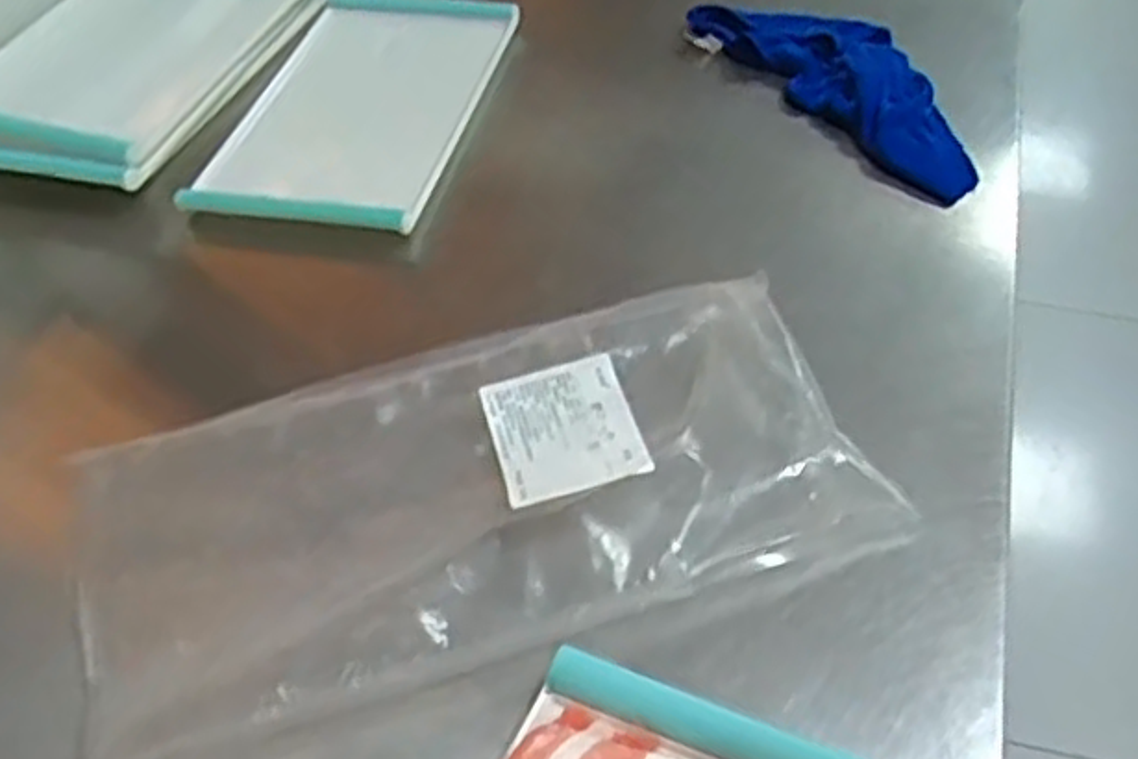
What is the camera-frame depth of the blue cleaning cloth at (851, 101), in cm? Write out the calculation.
Opposite edges: (698, 4), (971, 192)
Real size across the line of sight ≈ 26.9 cm
Size in pixels = √((971 − 698)² + (192 − 4)²) = 331 px
Focal length ≈ 1090 px
Depth = focal length × real size ÷ size in pixels = 1090 × 26.9 ÷ 331 = 88.6 cm
